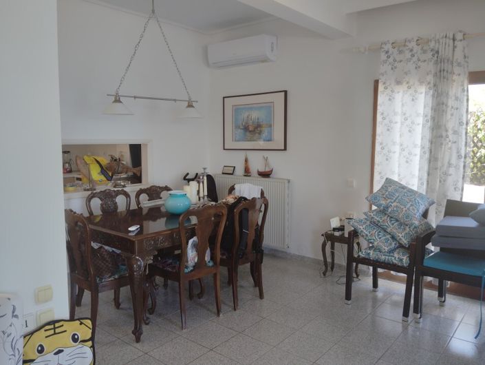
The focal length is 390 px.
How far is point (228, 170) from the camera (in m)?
5.71
